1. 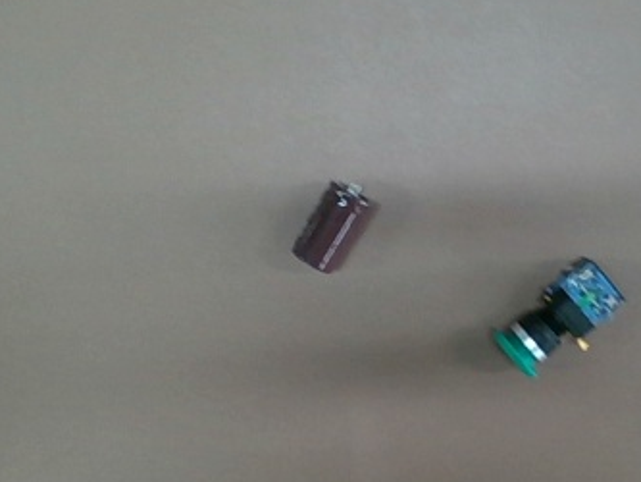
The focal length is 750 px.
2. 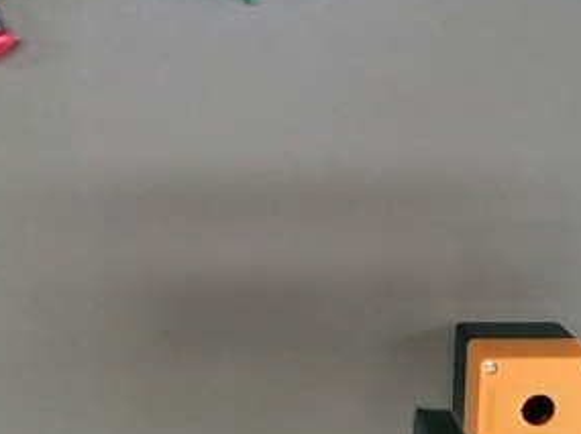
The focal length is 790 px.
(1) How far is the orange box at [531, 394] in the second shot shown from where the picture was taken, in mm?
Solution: Its depth is about 530 millimeters.
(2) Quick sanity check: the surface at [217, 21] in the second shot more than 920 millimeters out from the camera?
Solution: no
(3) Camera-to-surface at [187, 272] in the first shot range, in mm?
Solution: I'd say 500 millimeters.
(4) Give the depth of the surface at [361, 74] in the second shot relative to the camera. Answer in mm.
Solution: Maybe 534 millimeters.
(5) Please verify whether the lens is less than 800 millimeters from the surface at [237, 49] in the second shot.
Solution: yes
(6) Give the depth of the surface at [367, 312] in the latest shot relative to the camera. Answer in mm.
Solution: That's 577 millimeters.
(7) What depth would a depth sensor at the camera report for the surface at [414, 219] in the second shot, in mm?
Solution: Roughly 562 millimeters from the viewpoint.
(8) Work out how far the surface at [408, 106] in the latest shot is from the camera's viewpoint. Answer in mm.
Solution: Depth: 542 millimeters.
